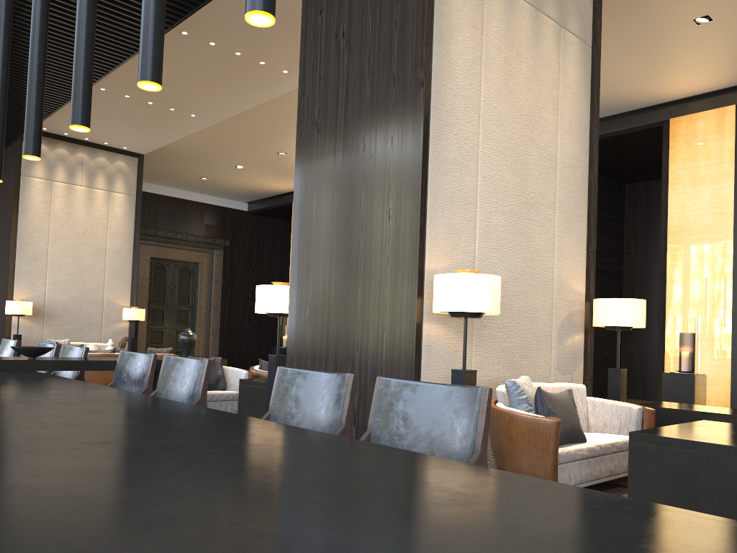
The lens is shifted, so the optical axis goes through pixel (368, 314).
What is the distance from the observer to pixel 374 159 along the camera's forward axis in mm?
4038

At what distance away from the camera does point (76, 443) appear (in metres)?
1.36

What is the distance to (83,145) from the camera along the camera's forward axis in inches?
436

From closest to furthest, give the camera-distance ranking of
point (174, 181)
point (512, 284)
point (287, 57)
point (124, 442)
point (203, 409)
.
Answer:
point (124, 442)
point (203, 409)
point (512, 284)
point (287, 57)
point (174, 181)

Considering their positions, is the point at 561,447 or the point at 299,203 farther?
the point at 299,203

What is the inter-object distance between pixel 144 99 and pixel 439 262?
6.79m

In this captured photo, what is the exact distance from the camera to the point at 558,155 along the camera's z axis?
15.8ft

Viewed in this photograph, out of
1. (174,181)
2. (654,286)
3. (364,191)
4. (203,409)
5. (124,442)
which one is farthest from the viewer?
(174,181)

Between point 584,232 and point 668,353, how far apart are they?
4512 millimetres

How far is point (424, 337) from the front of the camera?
3792mm

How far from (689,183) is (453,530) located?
9.14m

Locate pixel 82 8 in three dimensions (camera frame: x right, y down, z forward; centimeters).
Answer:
(-90, -97, 201)

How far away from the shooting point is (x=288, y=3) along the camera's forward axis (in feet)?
20.4

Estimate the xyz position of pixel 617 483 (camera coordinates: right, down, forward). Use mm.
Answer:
(1742, 1181, 4449)

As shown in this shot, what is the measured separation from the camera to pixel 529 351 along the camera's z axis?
14.9 feet

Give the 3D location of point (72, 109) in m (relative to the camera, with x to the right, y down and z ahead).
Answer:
(-0.93, -0.64, 2.00)

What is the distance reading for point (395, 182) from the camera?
3.89 metres

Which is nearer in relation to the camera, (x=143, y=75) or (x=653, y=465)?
(x=143, y=75)

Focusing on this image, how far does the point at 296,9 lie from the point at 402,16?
9.29 feet

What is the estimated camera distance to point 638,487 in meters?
3.24

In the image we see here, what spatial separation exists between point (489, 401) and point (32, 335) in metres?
10.5

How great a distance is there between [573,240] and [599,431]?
4.85 ft

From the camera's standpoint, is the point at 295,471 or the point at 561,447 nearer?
the point at 295,471
